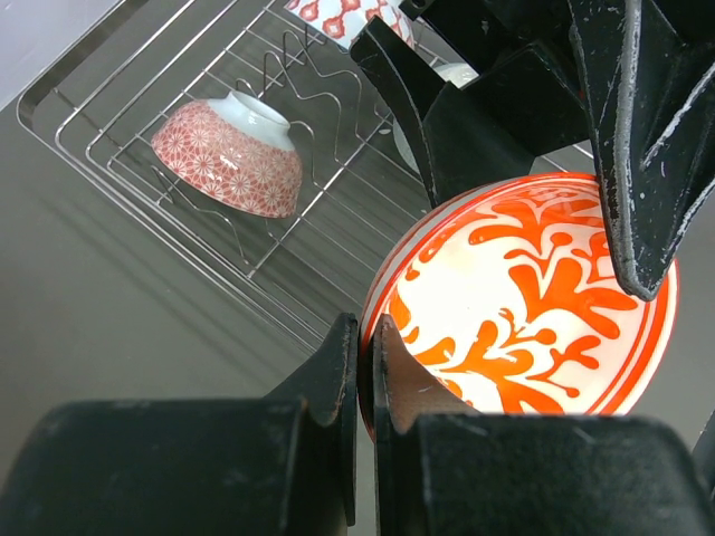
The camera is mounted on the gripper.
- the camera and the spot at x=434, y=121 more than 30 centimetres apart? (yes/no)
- No.
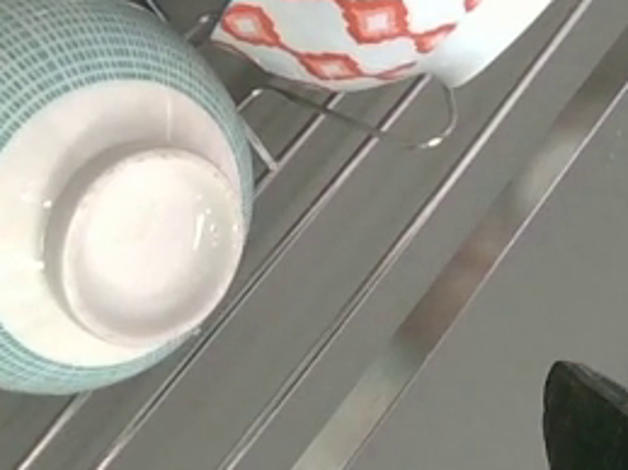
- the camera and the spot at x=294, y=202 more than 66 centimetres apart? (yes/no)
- No.
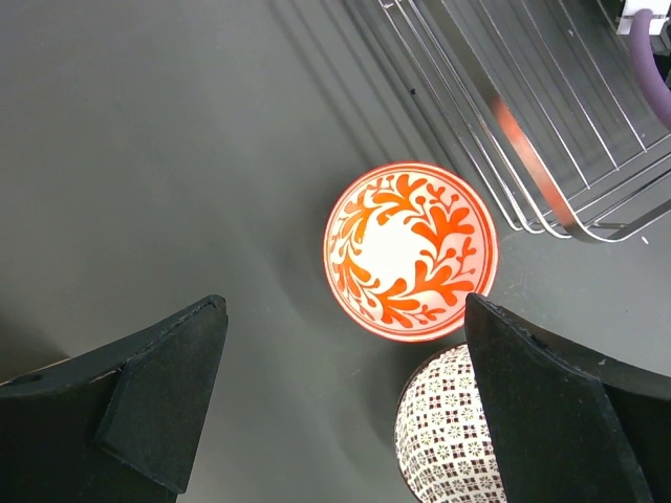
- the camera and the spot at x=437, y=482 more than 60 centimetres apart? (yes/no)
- No.
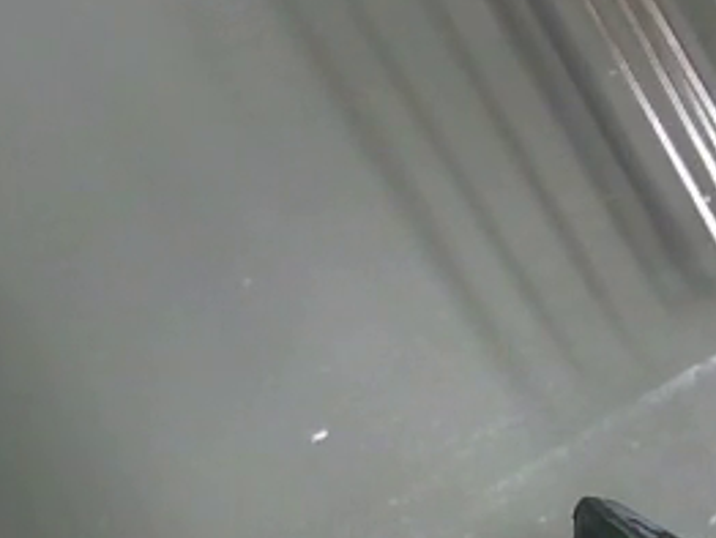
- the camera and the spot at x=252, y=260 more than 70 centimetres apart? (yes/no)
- No.
